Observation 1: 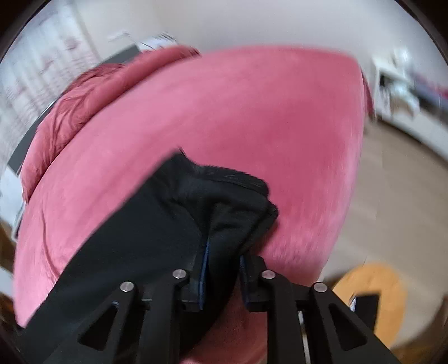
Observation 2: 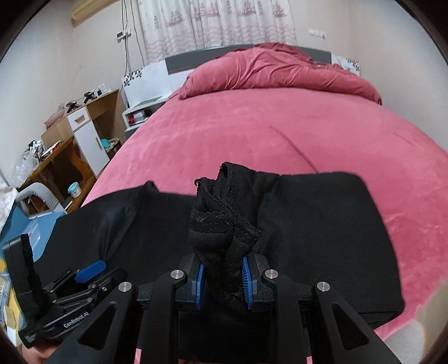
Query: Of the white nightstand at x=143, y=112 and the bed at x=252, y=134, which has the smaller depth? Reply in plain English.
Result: The bed is closest.
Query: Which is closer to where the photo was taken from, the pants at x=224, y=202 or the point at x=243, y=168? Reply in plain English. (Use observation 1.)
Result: The closer one is the pants at x=224, y=202.
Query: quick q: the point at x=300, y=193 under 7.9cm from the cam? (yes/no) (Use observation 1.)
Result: No.
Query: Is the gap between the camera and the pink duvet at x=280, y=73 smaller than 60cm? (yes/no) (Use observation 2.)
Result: No.
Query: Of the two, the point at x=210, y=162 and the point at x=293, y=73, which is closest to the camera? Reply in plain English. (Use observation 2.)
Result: The point at x=210, y=162 is closer.
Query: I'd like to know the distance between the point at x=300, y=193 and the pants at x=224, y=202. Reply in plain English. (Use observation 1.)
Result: It comes to 7.8cm.
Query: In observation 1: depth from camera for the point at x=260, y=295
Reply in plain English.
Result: Looks like 7.1cm.
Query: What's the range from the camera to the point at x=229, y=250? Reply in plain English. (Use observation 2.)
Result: Estimated at 9.5cm.
